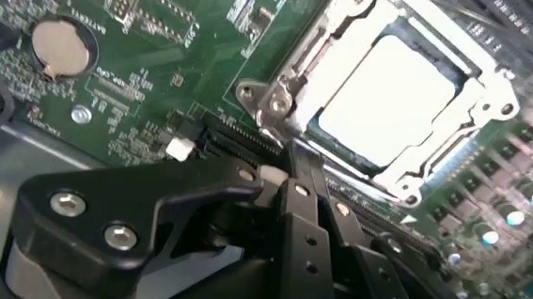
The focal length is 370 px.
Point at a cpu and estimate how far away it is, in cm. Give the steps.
Pixel: (391, 92)
Endpoints: (353, 151), (424, 59)
Size in pixels = √((424 − 353)² + (151 − 59)²) = 116 px
Real size ≈ 4.5 cm
Distance from the camera = focal length × real size ÷ size in pixels = 370 × 4.5 ÷ 116 = 14.4 cm
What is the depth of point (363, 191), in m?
0.178
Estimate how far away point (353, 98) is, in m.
0.146
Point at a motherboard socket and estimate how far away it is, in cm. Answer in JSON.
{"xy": [292, 73], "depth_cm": 14.3}
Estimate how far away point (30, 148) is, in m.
0.153
